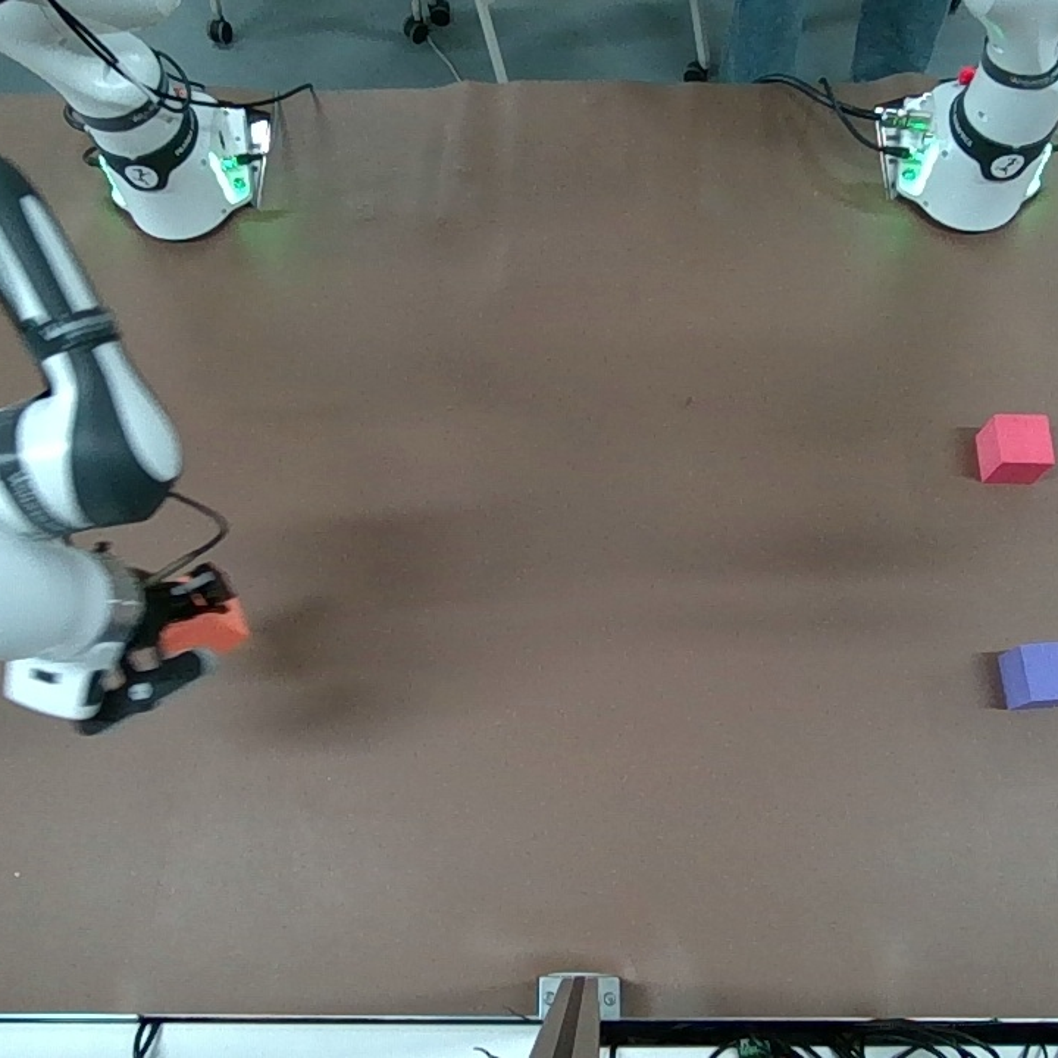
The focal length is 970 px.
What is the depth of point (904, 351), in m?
1.22
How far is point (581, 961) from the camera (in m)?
0.97
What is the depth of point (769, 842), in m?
1.01
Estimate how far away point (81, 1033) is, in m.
0.96
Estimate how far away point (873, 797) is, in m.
1.02
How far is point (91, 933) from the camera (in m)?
0.99
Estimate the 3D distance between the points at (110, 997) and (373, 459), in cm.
63.0
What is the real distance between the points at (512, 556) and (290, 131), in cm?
70.6
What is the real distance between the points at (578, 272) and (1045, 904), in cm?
89.9
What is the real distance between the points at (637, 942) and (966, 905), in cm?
33.8
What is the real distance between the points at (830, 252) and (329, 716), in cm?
85.7
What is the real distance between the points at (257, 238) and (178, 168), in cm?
12.8
